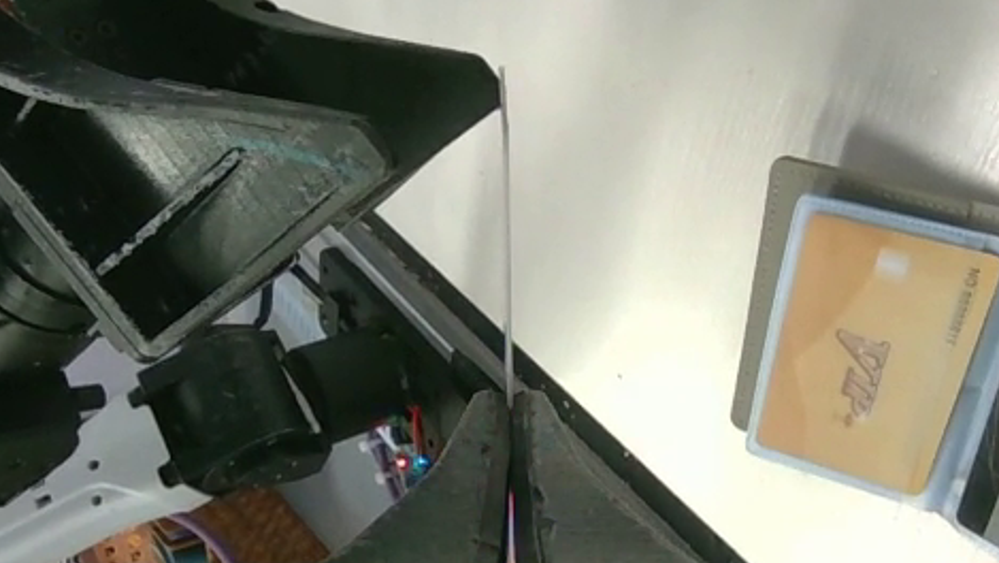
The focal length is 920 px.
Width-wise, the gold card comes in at 53 mm.
